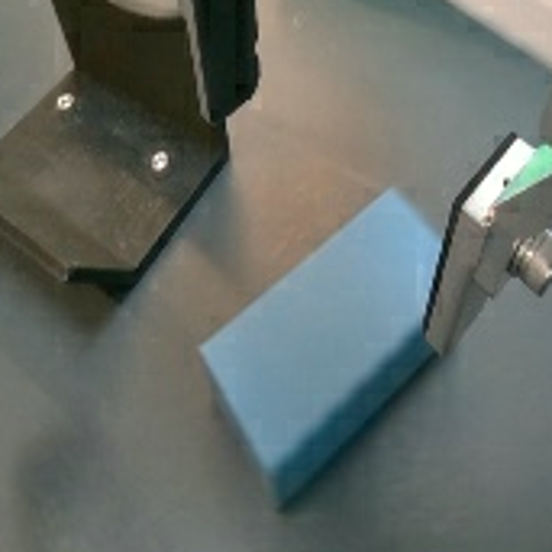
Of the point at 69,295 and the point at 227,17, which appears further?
the point at 69,295

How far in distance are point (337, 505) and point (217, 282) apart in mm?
99

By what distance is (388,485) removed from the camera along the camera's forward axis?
195mm

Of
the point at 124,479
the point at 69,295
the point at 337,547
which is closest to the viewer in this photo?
the point at 337,547

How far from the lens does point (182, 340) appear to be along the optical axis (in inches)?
9.25

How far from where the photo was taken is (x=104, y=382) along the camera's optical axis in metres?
0.229

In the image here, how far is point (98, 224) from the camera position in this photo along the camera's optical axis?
0.263 metres

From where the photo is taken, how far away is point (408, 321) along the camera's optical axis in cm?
19.2

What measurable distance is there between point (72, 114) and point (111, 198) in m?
0.063

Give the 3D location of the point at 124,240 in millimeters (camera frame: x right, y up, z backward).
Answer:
(-75, 13, -256)

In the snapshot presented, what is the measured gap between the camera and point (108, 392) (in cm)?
22.6

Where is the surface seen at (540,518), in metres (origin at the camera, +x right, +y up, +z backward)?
(0.100, -0.069, -0.183)

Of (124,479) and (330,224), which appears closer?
(124,479)

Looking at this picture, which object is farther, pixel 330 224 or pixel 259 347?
pixel 330 224

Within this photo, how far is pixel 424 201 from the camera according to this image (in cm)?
25.9

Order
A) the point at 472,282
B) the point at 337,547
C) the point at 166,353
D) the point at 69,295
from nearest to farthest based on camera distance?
1. the point at 472,282
2. the point at 337,547
3. the point at 166,353
4. the point at 69,295

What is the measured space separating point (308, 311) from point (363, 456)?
1.96 inches

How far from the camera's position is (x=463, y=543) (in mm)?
182

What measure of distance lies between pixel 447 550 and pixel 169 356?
132 mm

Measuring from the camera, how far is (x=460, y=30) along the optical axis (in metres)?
0.322

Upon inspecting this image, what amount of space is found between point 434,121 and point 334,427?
0.165 m

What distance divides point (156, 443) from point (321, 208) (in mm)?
120

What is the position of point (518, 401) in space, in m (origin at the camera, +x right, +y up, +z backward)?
(0.102, -0.040, -0.205)
